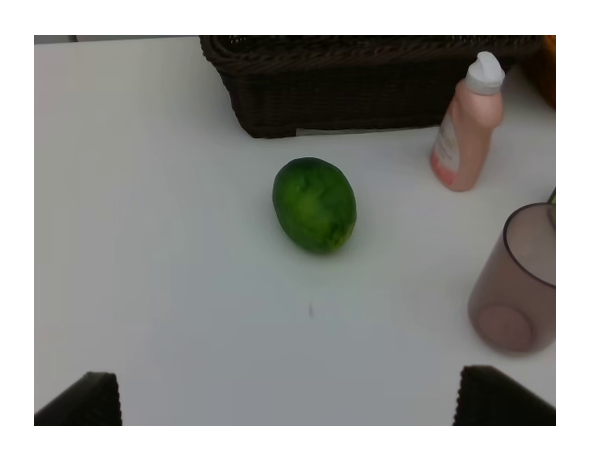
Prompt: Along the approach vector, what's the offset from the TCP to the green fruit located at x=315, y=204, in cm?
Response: 30.0 cm

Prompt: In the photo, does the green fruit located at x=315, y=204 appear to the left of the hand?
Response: No

